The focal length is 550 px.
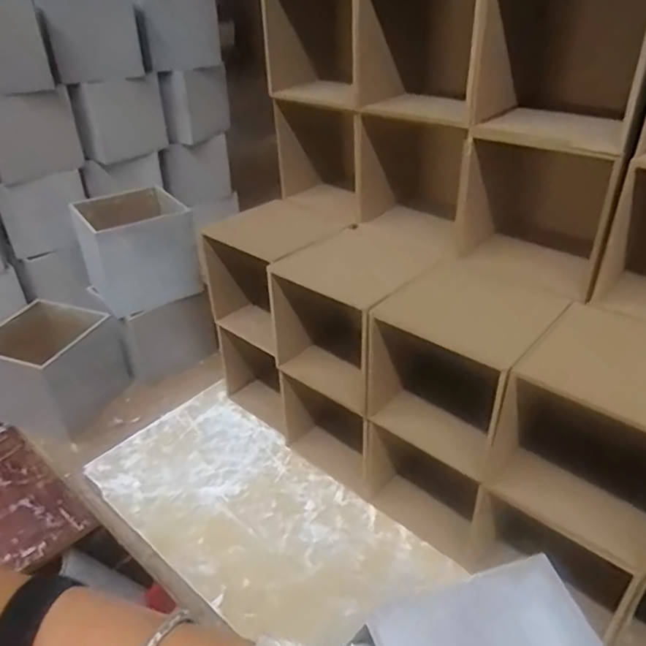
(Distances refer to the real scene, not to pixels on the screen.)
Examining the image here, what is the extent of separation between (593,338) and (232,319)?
14.45 inches

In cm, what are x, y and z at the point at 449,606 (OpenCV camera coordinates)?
(5.7, 12.7, 24.5)

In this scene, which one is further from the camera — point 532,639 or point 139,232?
point 139,232

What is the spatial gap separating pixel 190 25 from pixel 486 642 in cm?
84.9

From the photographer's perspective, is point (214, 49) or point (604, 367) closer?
point (604, 367)

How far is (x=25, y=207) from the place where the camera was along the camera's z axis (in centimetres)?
73.9

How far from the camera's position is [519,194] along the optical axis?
0.478 meters

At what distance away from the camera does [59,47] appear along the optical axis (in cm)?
72.5

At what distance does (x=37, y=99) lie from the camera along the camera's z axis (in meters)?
0.718

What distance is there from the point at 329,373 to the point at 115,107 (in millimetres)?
544

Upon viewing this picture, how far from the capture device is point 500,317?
40.9cm

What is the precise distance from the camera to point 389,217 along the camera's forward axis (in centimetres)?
54.8

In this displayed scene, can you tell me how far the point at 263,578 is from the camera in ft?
1.544

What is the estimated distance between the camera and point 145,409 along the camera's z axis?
2.212 feet

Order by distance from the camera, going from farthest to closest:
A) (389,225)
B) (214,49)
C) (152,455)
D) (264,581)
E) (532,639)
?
(214,49) → (152,455) → (389,225) → (264,581) → (532,639)

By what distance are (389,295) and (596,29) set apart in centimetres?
25.7

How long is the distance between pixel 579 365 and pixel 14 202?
2.348 feet

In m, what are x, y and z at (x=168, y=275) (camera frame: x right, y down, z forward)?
(-0.193, -0.060, 0.683)

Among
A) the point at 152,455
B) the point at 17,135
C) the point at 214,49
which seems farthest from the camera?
the point at 214,49

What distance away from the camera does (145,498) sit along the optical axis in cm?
54.7

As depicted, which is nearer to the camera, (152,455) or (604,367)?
(604,367)

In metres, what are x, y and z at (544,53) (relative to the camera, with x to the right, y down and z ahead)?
(0.180, -0.218, 0.442)

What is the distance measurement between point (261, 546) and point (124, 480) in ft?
0.555
